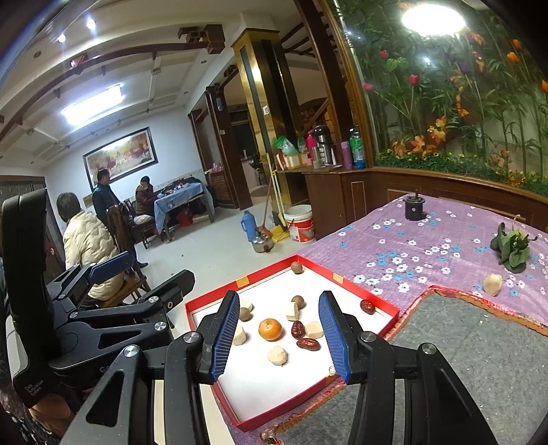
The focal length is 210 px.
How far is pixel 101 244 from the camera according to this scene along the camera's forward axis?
100.6cm

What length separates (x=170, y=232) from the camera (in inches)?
148.04

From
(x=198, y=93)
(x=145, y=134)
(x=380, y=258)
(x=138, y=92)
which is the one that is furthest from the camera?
(x=145, y=134)

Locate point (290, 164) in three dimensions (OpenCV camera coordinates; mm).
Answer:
(156, -807, 2047)

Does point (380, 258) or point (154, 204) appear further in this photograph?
point (154, 204)

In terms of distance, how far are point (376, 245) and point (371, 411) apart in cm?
48.4

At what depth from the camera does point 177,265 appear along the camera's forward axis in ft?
7.894

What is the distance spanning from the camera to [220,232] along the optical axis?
3.099 meters

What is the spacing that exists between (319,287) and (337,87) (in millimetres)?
1740

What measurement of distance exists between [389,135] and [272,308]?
5.007 feet

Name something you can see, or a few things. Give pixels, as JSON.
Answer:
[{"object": "grey mat", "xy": [462, 342]}]

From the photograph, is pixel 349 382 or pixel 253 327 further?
pixel 253 327

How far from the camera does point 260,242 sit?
2.241 meters

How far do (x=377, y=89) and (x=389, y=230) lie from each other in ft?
4.276

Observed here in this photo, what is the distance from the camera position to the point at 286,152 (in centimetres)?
200.9

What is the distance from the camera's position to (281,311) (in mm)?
346

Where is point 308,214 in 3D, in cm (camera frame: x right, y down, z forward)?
(32.9, -29.6, 209.1)

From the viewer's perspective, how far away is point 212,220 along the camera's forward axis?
3.751m
